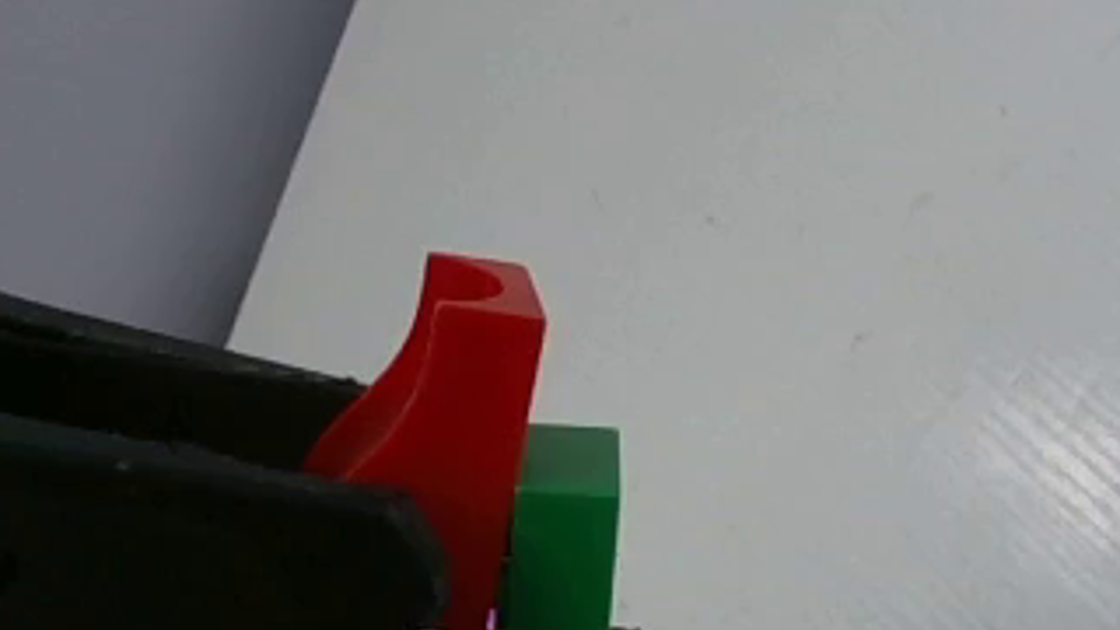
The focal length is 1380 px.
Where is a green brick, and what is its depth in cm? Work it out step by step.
Pixel: (568, 533)
Opposite edges: (500, 596), (611, 608)
Apparent size = √((611 − 500)² + (608 − 596)²) = 112 px
True size ≈ 1.1 cm
Distance from the camera = focal length × true size ÷ apparent size = 1380 × 1.1 ÷ 112 = 13.6 cm
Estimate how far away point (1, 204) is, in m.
0.59
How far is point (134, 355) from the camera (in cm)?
12.9
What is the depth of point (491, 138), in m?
0.50
